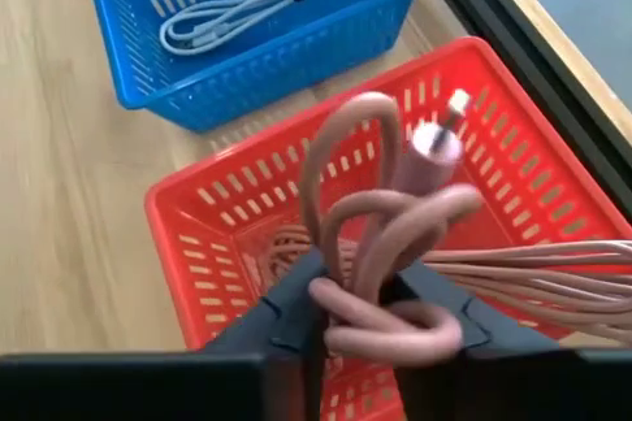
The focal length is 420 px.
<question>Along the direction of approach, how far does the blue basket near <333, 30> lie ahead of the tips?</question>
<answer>Roughly 11.2 cm.</answer>
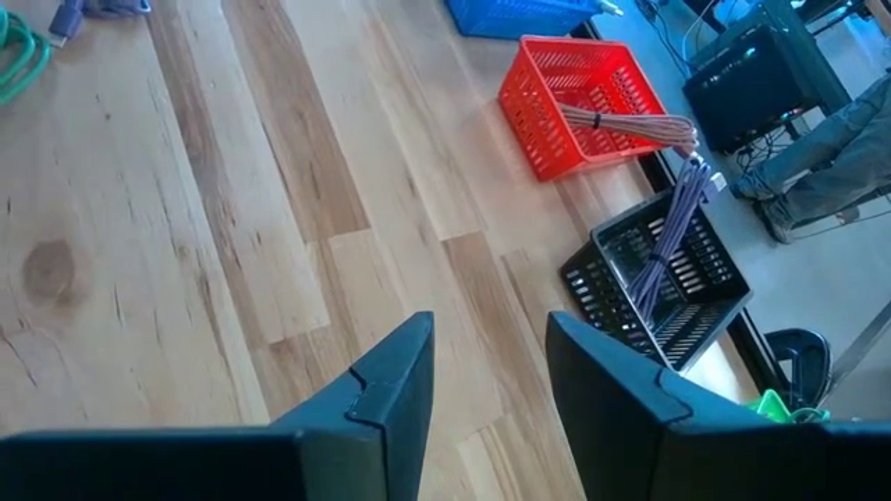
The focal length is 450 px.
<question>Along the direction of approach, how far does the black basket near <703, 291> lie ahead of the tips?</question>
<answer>Roughly 26.9 cm.</answer>
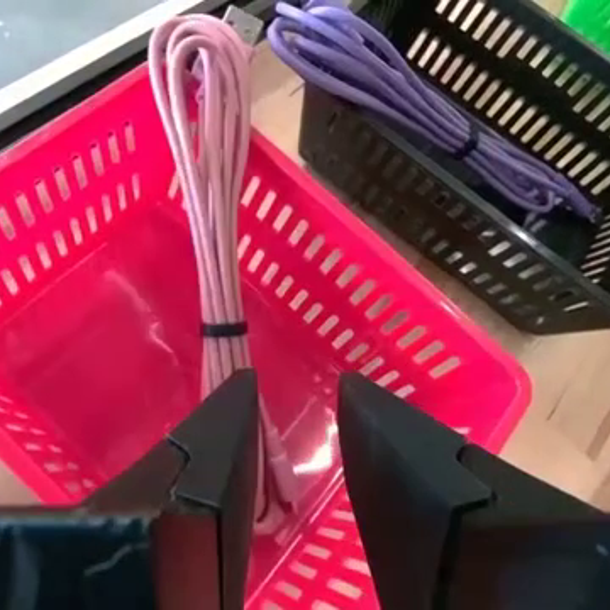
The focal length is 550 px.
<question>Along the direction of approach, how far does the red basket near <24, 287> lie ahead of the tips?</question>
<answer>Roughly 7.1 cm.</answer>
